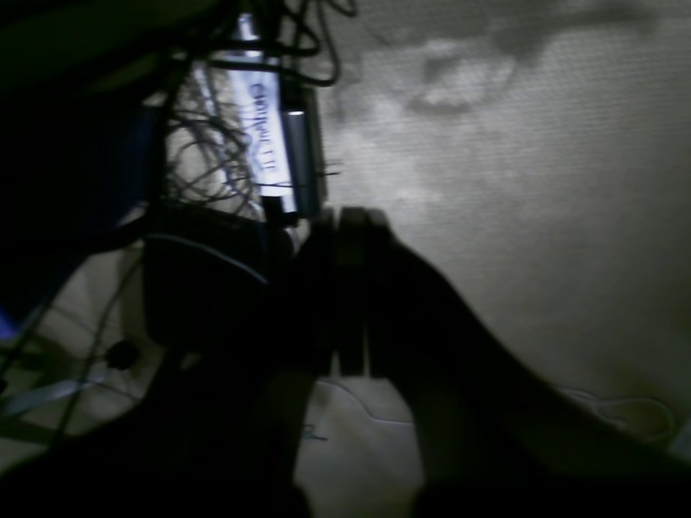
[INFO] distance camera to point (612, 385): 102 centimetres
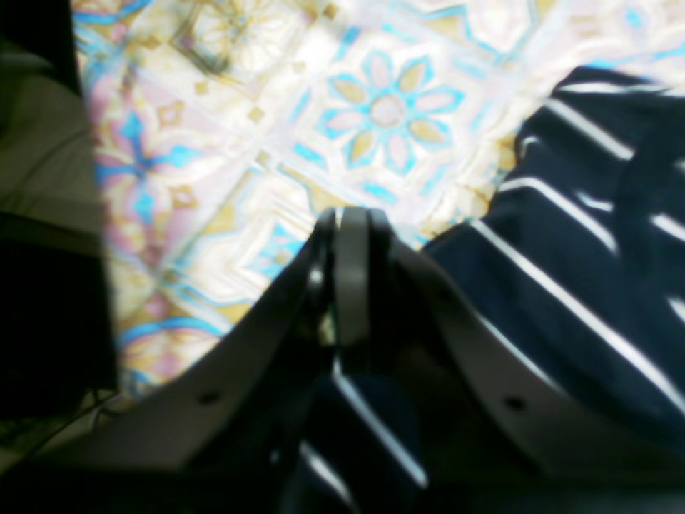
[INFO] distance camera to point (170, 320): 18 centimetres
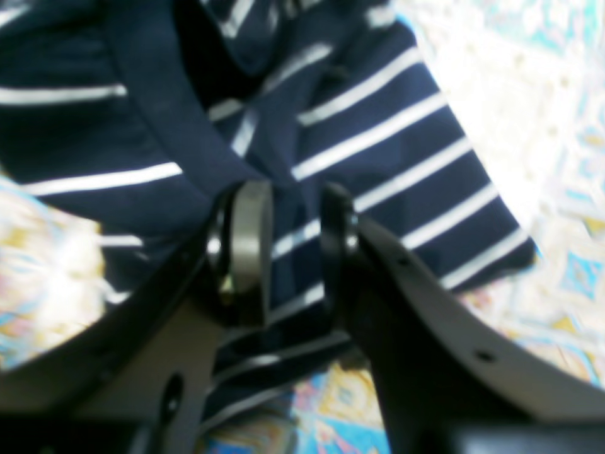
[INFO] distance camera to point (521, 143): 22 centimetres
